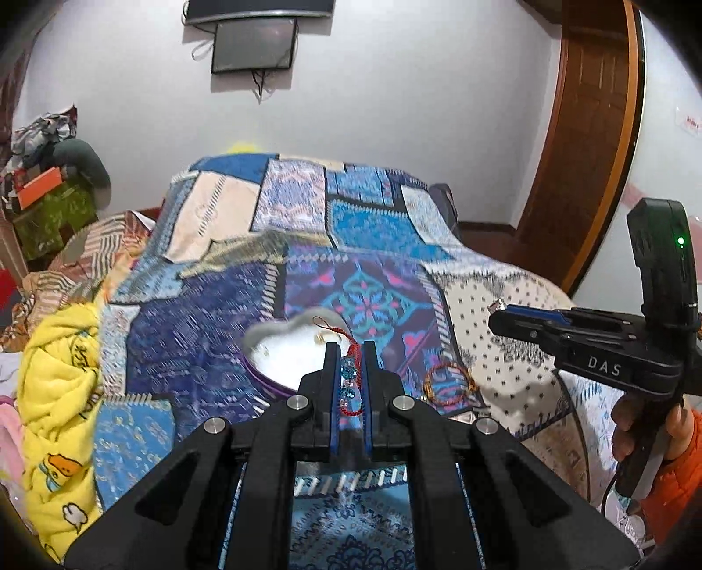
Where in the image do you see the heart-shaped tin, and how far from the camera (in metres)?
(281, 351), 0.229 metres

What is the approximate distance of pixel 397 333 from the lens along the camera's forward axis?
0.290 metres

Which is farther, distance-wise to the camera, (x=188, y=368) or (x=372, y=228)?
(x=372, y=228)

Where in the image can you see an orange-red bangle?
[448,384]

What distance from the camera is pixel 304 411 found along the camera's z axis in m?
0.075

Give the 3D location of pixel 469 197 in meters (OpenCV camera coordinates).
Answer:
(0.871, -0.629, 1.803)

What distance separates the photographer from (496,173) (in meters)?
1.710

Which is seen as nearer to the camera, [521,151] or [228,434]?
[228,434]

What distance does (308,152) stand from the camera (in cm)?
134.2

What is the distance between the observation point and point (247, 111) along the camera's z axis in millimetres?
1101

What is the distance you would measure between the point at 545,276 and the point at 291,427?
87.59 inches

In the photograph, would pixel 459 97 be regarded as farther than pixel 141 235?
Yes

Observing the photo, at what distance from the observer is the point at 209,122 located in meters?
1.068

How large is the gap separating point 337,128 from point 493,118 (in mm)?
1093

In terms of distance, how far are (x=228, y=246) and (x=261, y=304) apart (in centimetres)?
23.9

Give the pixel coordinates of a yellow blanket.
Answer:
[57,373]

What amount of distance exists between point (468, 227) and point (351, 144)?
1151 millimetres

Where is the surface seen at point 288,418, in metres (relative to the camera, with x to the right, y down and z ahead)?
(-0.019, 0.040, 0.071)

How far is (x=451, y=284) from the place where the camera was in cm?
36.1

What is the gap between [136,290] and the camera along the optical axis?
303 millimetres
